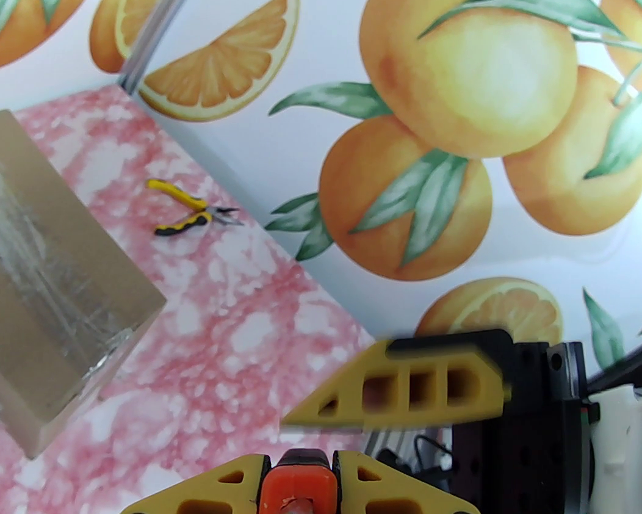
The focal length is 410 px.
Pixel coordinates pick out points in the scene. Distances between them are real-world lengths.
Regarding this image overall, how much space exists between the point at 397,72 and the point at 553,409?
520 millimetres

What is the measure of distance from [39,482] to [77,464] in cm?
4.6

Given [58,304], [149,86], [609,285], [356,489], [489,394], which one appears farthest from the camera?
[149,86]

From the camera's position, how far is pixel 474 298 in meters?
0.642

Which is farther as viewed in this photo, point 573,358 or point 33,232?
point 33,232

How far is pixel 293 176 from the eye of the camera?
0.658 metres

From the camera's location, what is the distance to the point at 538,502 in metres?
0.098

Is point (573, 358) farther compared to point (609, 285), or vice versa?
point (609, 285)

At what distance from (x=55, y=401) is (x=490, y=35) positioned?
1.968 feet

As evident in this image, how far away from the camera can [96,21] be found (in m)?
0.468

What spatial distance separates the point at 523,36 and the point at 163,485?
0.680 metres

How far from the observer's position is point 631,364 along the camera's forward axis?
0.556m

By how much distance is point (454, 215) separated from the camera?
0.593m

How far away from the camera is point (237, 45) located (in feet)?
1.910

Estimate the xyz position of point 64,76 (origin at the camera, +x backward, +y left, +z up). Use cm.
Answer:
(-50.8, 40.2, 29.2)

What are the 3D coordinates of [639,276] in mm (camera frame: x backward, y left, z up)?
(-507, -523, -27)

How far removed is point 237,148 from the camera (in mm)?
670

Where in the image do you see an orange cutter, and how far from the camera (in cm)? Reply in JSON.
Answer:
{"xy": [293, 489], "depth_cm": 5.9}
